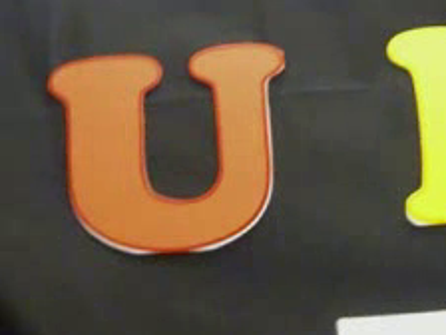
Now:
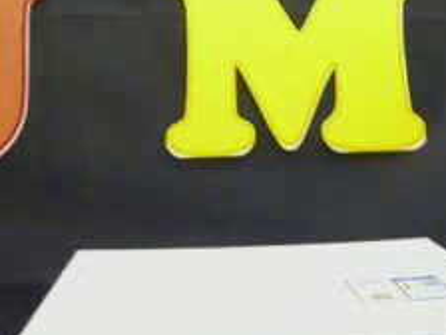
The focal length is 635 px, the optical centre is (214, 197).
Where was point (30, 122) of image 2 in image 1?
[275, 197]
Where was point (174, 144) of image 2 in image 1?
[414, 213]
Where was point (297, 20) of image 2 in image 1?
out of view
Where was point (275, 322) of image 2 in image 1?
out of view
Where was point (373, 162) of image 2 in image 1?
out of view
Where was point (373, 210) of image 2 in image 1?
out of view
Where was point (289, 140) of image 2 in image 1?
out of view
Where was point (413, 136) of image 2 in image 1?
out of view
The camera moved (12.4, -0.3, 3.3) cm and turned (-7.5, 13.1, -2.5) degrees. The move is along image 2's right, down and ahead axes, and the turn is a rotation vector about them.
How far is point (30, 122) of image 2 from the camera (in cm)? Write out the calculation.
In image 1: (275, 197)
Lens distortion: too large to triangulate
Estimated depth ≈ 73.6 cm
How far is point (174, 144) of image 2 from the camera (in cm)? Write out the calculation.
In image 1: (414, 213)
Lens distortion: too large to triangulate
Estimated depth ≈ 77.3 cm
